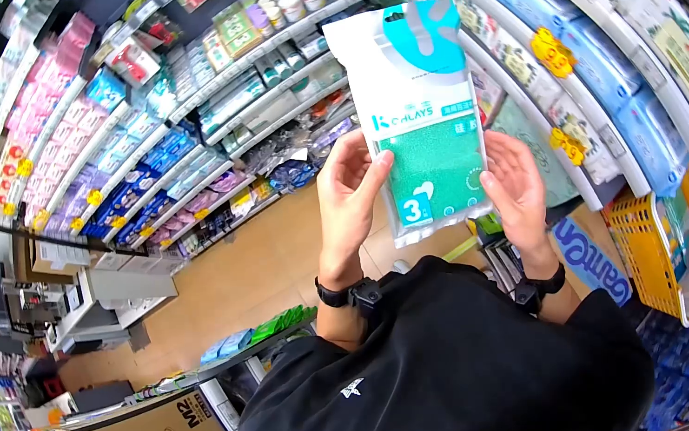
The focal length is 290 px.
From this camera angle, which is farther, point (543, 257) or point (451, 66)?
point (543, 257)

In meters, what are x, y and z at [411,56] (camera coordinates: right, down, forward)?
(0.065, -0.155, 0.247)

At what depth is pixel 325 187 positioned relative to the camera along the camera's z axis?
0.308 meters

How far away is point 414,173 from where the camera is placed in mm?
306

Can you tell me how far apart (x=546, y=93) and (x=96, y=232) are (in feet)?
6.310

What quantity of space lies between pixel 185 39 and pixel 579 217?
1.530 meters

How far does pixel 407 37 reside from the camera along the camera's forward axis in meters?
0.239

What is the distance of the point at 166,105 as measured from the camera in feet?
2.656

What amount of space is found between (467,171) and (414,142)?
0.253 feet

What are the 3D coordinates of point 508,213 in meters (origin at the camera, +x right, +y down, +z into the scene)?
(0.184, 0.001, 0.285)

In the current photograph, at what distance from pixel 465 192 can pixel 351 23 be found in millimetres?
230

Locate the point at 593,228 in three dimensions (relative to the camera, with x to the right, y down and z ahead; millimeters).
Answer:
(777, 59, 653)

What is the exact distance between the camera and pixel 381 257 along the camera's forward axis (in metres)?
1.675

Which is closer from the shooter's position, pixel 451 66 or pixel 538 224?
pixel 451 66

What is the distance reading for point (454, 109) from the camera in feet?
0.896

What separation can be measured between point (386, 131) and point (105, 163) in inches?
44.07

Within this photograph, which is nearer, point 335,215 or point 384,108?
point 384,108

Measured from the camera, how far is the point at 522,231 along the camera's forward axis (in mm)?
289

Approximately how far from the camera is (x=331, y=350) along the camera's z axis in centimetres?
38.4

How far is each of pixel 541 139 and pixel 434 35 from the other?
1.835 feet

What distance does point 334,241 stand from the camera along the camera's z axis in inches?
12.49
